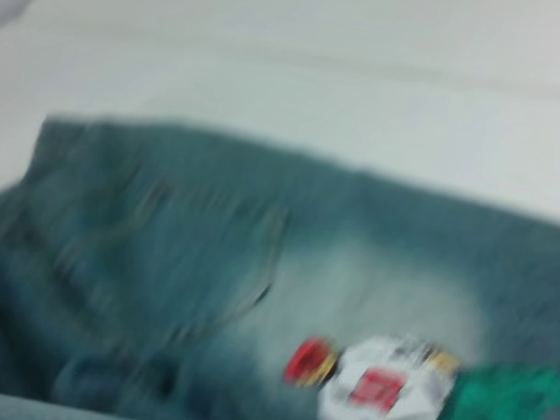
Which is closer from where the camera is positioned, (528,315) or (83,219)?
(528,315)

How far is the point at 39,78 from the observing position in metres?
0.735

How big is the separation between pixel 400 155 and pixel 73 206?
23.0cm

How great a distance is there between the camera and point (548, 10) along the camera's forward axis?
0.539m

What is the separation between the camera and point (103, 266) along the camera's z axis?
0.471m

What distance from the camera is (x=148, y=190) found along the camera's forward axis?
0.521 m

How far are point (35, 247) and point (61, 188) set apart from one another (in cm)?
6.4

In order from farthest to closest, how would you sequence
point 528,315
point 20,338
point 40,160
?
1. point 40,160
2. point 20,338
3. point 528,315

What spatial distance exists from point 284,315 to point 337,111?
189 millimetres

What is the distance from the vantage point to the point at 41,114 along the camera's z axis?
0.676 m

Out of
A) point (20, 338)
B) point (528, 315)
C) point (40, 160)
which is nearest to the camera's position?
point (528, 315)

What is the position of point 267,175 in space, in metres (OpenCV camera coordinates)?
(-0.008, -0.022, 0.491)

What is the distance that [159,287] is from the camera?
17.31 inches

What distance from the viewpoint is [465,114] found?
0.478 m

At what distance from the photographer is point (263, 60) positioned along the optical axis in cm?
61.8

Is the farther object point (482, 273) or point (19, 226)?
point (19, 226)

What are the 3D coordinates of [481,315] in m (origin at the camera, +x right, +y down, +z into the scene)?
(0.092, 0.049, 0.352)

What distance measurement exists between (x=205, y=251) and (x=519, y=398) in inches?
8.16

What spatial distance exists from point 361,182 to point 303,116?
10.2 cm

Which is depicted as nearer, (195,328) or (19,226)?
(195,328)

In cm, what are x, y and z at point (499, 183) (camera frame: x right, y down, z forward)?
(12.0, -1.4, 42.2)

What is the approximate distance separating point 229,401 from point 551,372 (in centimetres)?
14.3

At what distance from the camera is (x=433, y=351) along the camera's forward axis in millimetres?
342
